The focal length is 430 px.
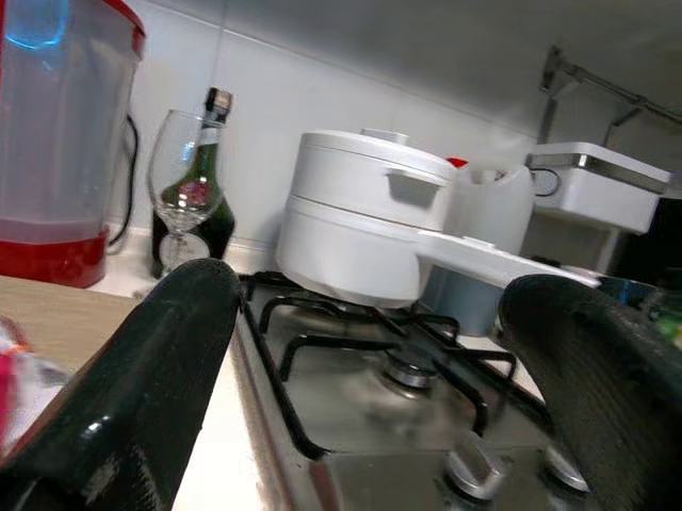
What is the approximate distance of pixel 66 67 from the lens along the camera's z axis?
14.11 inches

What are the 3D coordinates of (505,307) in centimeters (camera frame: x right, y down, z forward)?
(3.9, 1.3, 9.8)

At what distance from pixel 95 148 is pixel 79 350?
201 millimetres

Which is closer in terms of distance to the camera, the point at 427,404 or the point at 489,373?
the point at 427,404

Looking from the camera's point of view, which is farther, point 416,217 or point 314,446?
point 416,217

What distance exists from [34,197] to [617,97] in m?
1.013

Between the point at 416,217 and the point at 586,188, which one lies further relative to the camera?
the point at 586,188

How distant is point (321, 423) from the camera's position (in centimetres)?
28.4

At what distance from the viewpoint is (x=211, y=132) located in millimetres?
499

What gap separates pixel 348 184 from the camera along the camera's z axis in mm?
440

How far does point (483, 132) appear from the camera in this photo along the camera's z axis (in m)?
0.782

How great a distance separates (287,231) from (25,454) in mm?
447

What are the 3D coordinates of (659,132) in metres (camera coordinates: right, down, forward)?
(0.707, -0.259, 0.933)

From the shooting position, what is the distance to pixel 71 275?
41.8 cm

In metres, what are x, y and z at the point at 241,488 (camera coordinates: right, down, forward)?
(-0.051, 0.125, 0.222)

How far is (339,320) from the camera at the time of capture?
1.647ft

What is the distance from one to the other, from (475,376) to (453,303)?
0.580 feet

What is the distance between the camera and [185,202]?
0.468 m

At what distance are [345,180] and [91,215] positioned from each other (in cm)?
25.6

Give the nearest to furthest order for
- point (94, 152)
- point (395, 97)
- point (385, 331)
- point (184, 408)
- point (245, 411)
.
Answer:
point (184, 408) < point (245, 411) < point (94, 152) < point (385, 331) < point (395, 97)

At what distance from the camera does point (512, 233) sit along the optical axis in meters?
0.591

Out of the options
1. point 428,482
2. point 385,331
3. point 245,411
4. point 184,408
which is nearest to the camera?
point 184,408

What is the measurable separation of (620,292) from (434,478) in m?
0.546
